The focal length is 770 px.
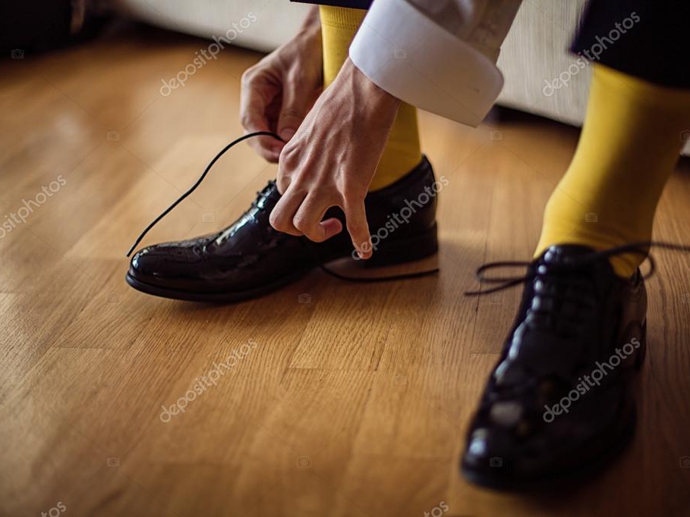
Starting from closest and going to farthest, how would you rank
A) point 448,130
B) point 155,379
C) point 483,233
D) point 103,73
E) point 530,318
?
point 530,318 < point 155,379 < point 483,233 < point 448,130 < point 103,73

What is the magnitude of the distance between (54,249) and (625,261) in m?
0.71

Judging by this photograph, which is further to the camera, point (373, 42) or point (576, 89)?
point (576, 89)

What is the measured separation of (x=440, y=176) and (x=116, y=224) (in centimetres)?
47

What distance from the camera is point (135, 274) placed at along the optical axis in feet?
2.78

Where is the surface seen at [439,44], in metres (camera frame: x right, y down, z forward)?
(0.08, -0.17, 0.62)

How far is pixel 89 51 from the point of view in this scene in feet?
6.11

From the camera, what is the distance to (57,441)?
2.18 ft

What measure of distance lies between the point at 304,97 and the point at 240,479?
18.3 inches

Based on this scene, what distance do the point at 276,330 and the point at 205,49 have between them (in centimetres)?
123

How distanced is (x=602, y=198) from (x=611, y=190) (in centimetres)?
1

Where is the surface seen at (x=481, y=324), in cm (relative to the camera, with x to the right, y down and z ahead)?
(14, 7, 80)

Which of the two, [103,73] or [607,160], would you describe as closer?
[607,160]

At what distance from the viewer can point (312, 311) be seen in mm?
845

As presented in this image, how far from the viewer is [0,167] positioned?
128 centimetres

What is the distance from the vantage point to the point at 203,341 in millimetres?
801

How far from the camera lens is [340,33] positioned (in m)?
0.82

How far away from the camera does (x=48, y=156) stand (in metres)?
1.30

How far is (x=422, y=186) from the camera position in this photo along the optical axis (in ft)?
2.91

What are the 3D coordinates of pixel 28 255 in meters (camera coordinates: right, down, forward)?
(-0.41, 0.00, 1.00)

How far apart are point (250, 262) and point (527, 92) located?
22.8 inches

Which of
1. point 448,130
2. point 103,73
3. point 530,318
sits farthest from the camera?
point 103,73

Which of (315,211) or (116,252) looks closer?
(315,211)
